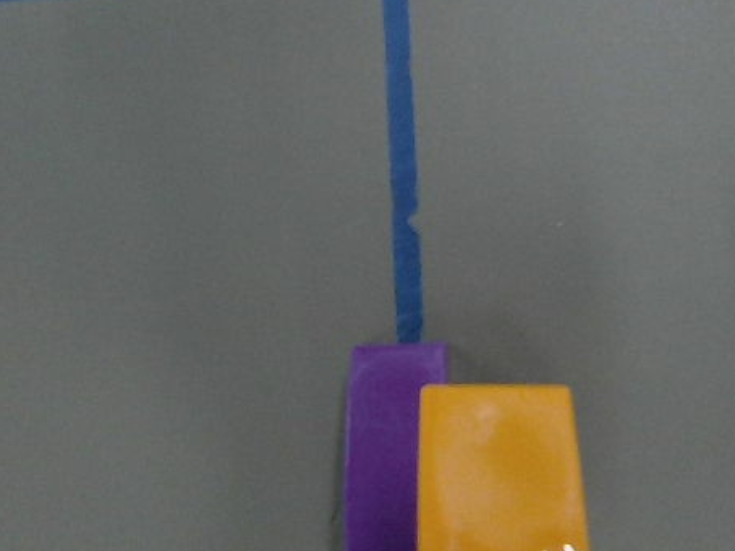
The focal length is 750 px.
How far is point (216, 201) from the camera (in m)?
0.274
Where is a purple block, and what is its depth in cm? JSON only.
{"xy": [390, 373], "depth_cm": 22.8}
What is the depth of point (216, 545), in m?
0.254
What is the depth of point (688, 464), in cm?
24.7
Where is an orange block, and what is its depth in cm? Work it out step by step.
Position in the image: (502, 508)
Edges: (418, 486), (582, 486)
Size in pixels = 582 - 418 = 164 px
Actual size ≈ 3.3 cm
Distance from the camera = focal length · actual size / size in pixels = 750 · 3.3 / 164 = 15.1 cm
